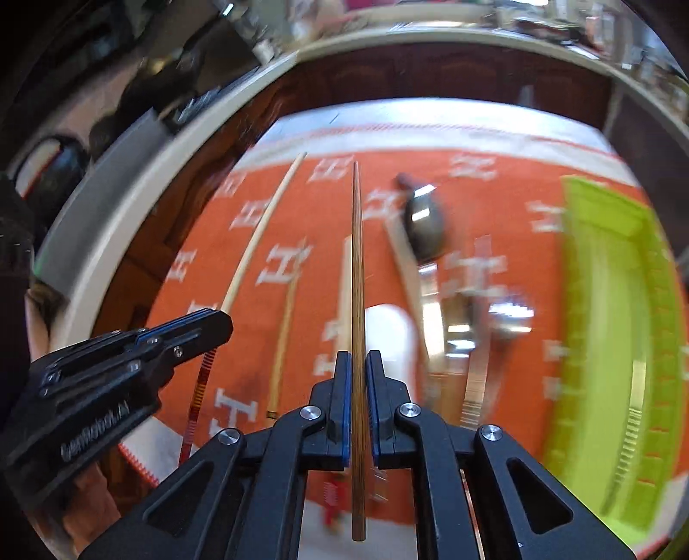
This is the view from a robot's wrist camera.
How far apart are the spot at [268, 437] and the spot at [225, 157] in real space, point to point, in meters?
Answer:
0.588
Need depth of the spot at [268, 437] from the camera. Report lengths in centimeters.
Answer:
6.4
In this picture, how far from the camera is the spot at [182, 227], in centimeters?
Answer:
40.2
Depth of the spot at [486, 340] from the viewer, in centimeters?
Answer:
16.8
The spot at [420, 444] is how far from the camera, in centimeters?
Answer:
6.3
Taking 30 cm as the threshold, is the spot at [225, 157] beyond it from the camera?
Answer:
Yes
